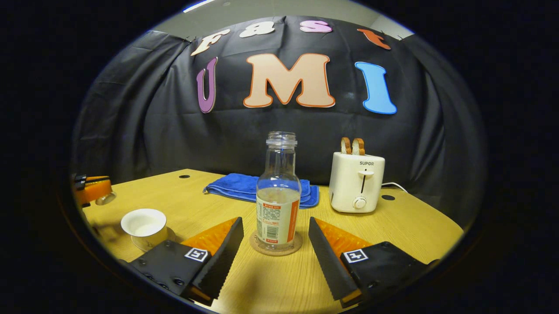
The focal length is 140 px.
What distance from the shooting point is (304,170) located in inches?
21.74

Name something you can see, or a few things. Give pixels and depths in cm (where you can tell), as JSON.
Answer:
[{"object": "clear water bottle", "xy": [278, 205]}, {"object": "round cork coaster", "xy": [291, 249], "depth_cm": 17.9}, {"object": "white toaster", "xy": [356, 187], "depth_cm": 28.5}, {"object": "white teacup", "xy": [144, 224]}]

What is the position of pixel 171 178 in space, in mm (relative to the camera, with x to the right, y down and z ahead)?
(-521, 97, 513)

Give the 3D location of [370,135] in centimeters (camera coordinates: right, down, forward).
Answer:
(36.4, -11.5, 46.3)

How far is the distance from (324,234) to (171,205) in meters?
0.397

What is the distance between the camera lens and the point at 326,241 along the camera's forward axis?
88 mm

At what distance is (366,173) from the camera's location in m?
0.263

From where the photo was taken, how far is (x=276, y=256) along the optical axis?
0.166 metres

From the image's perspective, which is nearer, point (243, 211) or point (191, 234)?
point (191, 234)

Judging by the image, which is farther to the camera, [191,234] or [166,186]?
[166,186]

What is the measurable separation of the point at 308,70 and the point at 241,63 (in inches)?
12.94

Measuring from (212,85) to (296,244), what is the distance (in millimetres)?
769

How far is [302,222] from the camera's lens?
27.7 centimetres

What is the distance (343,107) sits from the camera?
1.527 feet

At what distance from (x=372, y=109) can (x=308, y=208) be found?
497mm

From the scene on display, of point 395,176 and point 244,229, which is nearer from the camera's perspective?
point 244,229

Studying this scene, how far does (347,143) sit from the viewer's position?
1.178 feet

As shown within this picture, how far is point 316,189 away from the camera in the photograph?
458 millimetres
